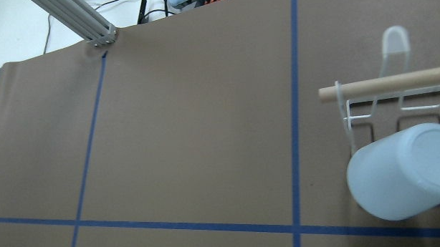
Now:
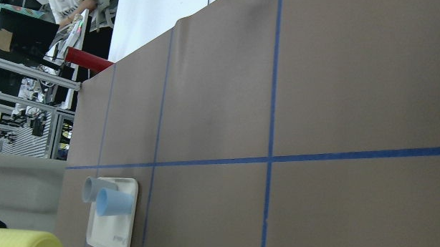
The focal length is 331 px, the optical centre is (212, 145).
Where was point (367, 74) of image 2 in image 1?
[160, 155]
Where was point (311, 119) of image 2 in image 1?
[115, 188]
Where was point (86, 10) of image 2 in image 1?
out of view
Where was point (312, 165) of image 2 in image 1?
[112, 232]
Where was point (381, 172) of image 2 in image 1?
[161, 242]
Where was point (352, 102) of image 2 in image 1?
[147, 177]
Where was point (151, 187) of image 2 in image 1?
out of view
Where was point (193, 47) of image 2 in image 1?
[17, 95]
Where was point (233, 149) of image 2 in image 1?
[45, 209]
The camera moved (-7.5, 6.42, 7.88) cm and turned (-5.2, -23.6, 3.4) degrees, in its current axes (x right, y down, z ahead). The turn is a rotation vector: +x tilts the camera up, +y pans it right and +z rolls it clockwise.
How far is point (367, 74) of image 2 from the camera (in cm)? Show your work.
In image 1: (160, 155)
Lens distortion: small
Corrected for the turn = (160, 155) rotated by (5.2, 23.6, -3.4) degrees = (298, 123)
Shift in x = 298 − 367 = -69 px
Pixels from centre = 298 − 212 = 86 px
Depth = (focal length × move right − pixels from centre × move ahead) ÷ shift = (331 × (-7.5) − 86 × 7.88) ÷ (-69) = (-2482.5 − 677.68) ÷ (-69) = -3160.18 ÷ (-69) = 45.8 cm
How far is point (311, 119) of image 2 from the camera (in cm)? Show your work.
In image 1: (115, 188)
Lens distortion: small
Corrected for the turn = (115, 188) rotated by (5.2, 23.6, -3.4) degrees = (256, 158)
Shift in x = 256 − 311 = -55 px
Pixels from centre = 256 − 212 = 44 px
Depth = (focal length × move right − pixels from centre × move ahead) ÷ shift = (331 × (-7.5) − 44 × 7.88) ÷ (-55) = (-2482.5 − 346.72) ÷ (-55) = -2829.22 ÷ (-55) = 51.4 cm
